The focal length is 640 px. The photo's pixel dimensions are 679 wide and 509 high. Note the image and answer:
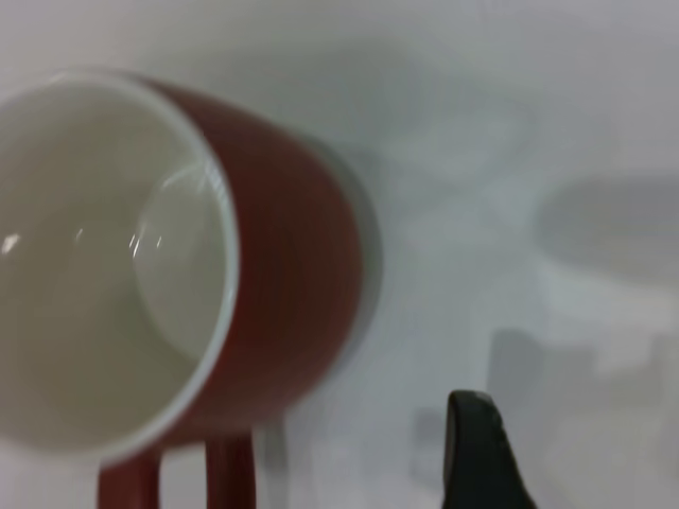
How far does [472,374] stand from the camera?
183 mm

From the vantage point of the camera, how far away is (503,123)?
180 millimetres

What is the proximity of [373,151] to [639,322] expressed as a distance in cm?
8.6

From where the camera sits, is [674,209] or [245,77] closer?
[674,209]

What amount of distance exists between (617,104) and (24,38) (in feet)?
0.624

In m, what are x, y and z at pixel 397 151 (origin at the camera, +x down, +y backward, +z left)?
(-0.032, -0.188, -0.019)

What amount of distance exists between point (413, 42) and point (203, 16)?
0.068 m

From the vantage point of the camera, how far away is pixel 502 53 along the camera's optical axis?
181 mm

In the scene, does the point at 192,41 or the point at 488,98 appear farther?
the point at 192,41

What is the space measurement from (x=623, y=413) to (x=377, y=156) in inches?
3.82

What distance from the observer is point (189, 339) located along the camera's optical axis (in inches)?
7.81

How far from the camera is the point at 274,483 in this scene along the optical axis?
7.82 inches

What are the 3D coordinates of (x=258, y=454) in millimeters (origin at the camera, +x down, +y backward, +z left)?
(60, -200, 23)

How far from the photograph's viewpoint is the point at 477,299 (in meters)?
0.182

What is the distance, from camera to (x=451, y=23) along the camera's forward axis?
0.184 m

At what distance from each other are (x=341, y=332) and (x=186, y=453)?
68 millimetres

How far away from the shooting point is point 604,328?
17.4 cm

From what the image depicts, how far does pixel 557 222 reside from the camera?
17.7cm

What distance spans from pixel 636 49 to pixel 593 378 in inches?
3.46

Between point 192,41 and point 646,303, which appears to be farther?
point 192,41

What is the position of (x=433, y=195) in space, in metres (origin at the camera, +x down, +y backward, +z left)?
(-0.019, -0.186, -0.029)
